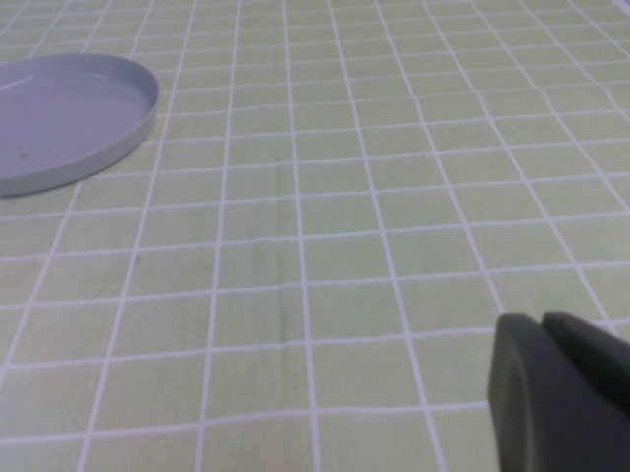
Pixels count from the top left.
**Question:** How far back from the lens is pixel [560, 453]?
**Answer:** about 2.7 inches

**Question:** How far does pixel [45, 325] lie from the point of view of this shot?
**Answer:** about 12.6 inches

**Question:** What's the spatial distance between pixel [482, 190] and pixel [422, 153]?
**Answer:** about 2.2 inches

